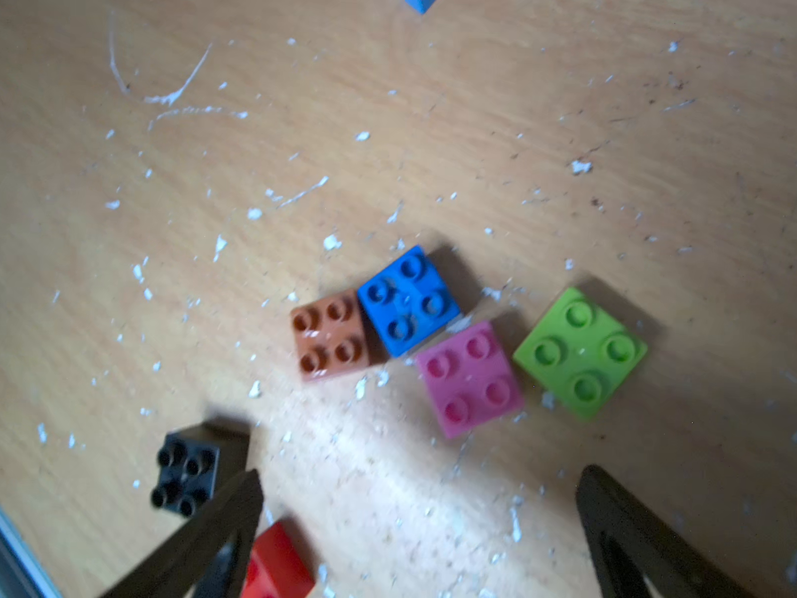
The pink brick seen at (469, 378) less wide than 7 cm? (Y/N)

Y

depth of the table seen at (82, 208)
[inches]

8.4 in or so.

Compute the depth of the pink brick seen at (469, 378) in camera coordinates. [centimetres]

Maybe 12.3 cm.

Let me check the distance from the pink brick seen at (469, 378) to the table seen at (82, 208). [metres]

Roughly 0.263 m in a straight line.

